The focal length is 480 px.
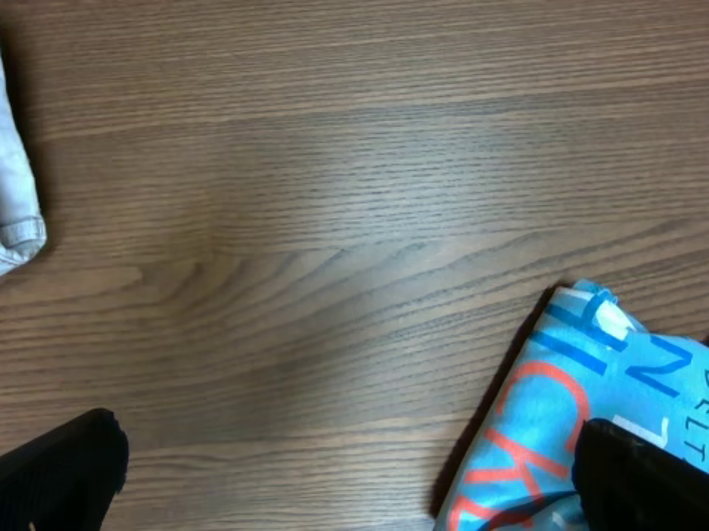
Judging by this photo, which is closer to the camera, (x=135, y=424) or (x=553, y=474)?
(x=553, y=474)

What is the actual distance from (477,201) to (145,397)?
257 mm

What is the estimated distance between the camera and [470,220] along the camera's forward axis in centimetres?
32.3

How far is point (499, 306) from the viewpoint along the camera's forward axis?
0.328 m

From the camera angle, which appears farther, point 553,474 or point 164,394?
point 164,394

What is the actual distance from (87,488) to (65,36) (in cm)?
31.6

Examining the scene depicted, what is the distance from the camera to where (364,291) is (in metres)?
0.321

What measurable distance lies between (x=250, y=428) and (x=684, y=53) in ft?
1.282

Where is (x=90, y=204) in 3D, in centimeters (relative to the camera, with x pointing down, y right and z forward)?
(-4.0, -17.0, 30.6)

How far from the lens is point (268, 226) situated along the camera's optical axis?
1.031 ft

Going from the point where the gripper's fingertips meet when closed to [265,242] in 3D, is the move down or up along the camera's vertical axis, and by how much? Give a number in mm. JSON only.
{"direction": "up", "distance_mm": 49}

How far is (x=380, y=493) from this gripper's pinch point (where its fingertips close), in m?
0.264

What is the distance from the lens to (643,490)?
7.5cm

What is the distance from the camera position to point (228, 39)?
0.307 meters

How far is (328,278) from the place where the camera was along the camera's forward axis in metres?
0.319

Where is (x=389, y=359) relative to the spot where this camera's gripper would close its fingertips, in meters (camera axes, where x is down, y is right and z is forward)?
(0.029, 0.025, 0.229)

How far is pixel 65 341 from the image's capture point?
12.15 inches

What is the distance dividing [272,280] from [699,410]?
27.5cm

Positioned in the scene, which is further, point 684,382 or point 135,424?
point 135,424

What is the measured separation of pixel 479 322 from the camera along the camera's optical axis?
32.7 centimetres

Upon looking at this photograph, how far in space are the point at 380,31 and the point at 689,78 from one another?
21.5 cm

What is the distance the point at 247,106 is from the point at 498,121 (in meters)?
0.166

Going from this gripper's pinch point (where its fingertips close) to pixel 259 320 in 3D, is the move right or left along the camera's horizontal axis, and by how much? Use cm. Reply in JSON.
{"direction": "left", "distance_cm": 6.1}

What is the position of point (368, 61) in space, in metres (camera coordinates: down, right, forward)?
(-0.134, 0.009, 0.314)

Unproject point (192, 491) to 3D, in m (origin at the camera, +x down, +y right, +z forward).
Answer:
(0.152, -0.109, 0.319)
